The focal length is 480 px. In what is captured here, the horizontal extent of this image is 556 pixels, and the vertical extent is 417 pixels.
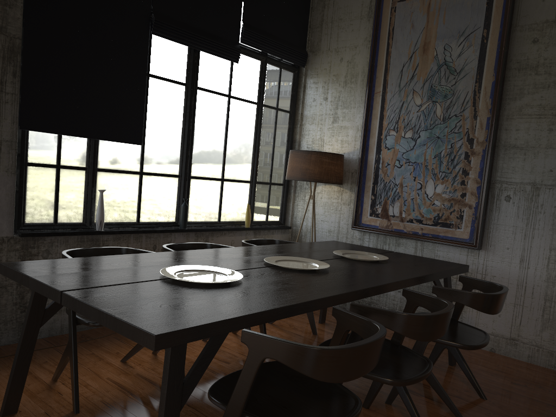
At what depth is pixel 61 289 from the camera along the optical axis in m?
2.50

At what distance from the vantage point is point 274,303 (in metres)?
2.60

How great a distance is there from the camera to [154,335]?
6.37ft

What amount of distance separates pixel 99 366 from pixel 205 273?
1525 millimetres

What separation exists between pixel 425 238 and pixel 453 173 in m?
0.81

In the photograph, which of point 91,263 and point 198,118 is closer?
point 91,263

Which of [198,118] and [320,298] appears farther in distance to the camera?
[198,118]

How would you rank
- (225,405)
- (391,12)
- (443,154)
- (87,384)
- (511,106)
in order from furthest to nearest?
(391,12) > (443,154) > (511,106) > (87,384) > (225,405)

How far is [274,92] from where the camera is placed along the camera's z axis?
6590 millimetres

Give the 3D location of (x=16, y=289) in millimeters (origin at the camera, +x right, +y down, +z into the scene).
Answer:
(-2307, 573, 4238)

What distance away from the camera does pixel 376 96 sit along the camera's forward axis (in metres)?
6.11

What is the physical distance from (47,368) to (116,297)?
1.91m

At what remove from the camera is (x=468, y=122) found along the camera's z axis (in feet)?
17.6

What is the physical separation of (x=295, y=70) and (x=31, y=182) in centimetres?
396

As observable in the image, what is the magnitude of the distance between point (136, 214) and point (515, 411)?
4.01m

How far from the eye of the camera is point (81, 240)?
464cm

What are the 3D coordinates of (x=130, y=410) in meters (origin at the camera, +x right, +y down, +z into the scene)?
(-1.01, 1.28, 3.31)

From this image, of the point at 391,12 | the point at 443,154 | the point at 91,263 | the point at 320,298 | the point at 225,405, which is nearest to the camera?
the point at 225,405

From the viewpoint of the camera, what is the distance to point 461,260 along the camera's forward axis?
551cm

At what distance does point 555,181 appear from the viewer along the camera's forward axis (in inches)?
192

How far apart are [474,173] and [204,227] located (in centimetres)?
319

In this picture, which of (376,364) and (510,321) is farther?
(510,321)

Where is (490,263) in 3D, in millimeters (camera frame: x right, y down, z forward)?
(2335, 436, 5301)
